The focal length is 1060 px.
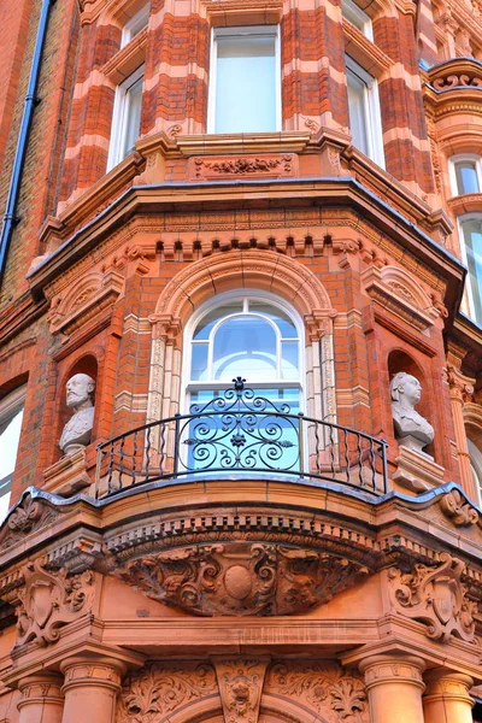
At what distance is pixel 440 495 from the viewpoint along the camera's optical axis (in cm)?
1068

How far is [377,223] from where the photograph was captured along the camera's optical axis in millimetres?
12906

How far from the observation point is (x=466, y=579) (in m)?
10.6

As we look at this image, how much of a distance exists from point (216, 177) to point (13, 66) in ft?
29.4

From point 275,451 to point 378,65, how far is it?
7.63 m

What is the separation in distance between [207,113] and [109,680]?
785 cm

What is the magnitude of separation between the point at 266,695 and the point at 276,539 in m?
1.55

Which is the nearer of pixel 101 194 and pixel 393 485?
pixel 393 485

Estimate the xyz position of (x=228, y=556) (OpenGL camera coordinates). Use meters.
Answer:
(-0.12, -1.82, -9.90)

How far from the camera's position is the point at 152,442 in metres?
11.0

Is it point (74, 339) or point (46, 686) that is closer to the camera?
point (46, 686)

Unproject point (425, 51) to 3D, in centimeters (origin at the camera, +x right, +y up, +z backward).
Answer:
(351, 589, -2003)

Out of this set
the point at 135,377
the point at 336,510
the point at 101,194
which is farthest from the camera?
the point at 101,194

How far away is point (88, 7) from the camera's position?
16.9m

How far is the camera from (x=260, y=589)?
32.4 feet

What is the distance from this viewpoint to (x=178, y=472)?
9977 mm

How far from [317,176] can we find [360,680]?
609 centimetres

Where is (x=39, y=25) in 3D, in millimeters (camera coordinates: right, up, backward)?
(-3836, 6378, -20062)

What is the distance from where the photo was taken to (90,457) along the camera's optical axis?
37.7 ft

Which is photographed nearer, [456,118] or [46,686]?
[46,686]

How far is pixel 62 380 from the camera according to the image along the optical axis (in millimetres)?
13023

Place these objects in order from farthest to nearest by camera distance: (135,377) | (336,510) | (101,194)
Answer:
(101,194), (135,377), (336,510)

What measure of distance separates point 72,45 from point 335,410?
34.1 feet
